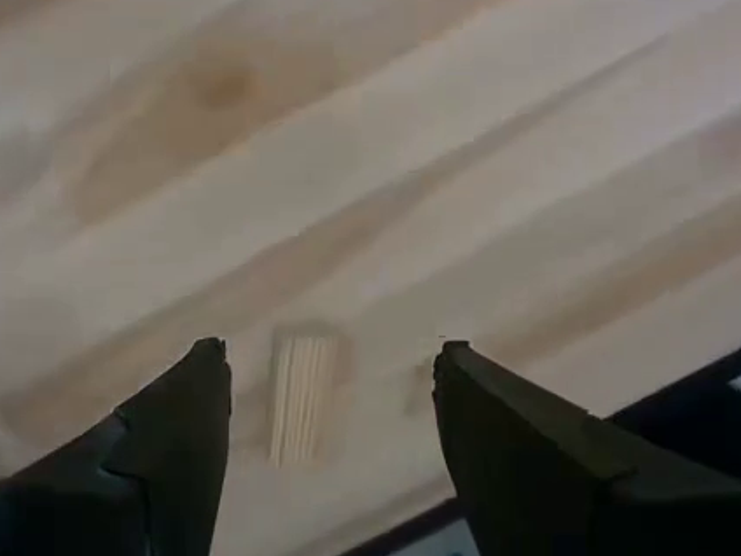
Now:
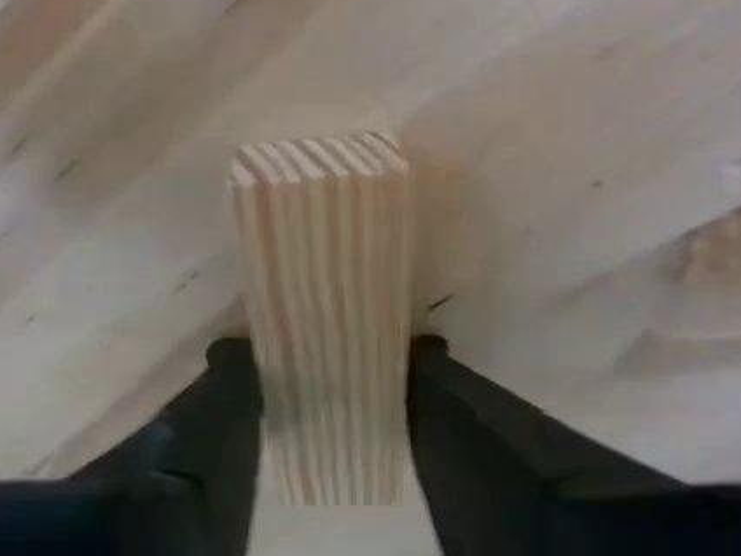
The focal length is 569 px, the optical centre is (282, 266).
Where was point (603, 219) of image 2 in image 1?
[394, 369]
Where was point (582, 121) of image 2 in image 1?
[387, 338]
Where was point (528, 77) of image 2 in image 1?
[372, 325]
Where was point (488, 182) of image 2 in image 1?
[358, 355]
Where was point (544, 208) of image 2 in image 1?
[375, 365]
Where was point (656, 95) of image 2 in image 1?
[408, 332]
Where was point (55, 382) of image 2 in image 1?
hidden
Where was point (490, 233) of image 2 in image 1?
[358, 372]
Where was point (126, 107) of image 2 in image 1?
[246, 323]
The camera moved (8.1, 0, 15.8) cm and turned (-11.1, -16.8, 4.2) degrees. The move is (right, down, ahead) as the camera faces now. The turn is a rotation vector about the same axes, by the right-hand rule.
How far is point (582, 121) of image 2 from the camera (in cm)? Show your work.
Same point in image 1: (387, 338)
Lens distortion: small
Without the rotation = (387, 338) rotated by (11.1, 16.8, -4.2) degrees = (576, 213)
Disparity in y = 213 - 121 = 92 px
Pixels from centre = 213 - 266 = -53 px
Depth = (focal length × move down - pixels from centre × move ahead) / disparity = (569 × 0 - (-53) × 15.8) / 92 = (0 - (-837.4)) / 92 = 837.4 / 92 = 9.1 cm
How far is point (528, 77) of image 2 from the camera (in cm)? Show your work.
Same point in image 1: (372, 325)
Lens distortion: small
Without the rotation = (372, 325) rotated by (11.1, 16.8, -4.2) degrees = (558, 200)
Disparity in y = 200 - 77 = 123 px
Pixels from centre = 200 - 266 = -66 px
Depth = (focal length × move down - pixels from centre × move ahead) / disparity = (569 × 0 - (-66) × 15.8) / 123 = (0 - (-1042.8)) / 123 = 1042.8 / 123 = 8.5 cm
